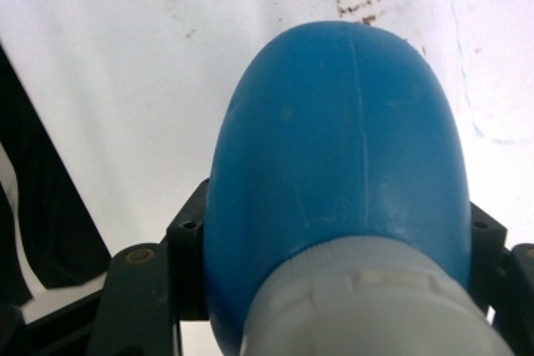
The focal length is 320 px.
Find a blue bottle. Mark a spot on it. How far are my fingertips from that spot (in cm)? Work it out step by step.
Where the fingertips would meet: at (315, 196), depth ~ 11.2 cm
Blue bottle: at (337, 166), depth ~ 6.6 cm
Forward = object depth - fingertip depth = 6.6 - 11.2 = -4.6 cm
Right of the fingertips ~ 0.1 cm
Down from the fingertips ~ -0.9 cm
Total distance = sqrt(forward**2 + right**2 + down**2) = sqrt((-4.6)**2 + 0.1**2 + (-0.9)**2) = 4.7 cm
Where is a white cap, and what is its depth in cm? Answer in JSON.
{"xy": [359, 298], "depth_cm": 4.8}
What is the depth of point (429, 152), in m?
0.070
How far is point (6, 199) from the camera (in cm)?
31.6
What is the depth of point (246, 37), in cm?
22.0
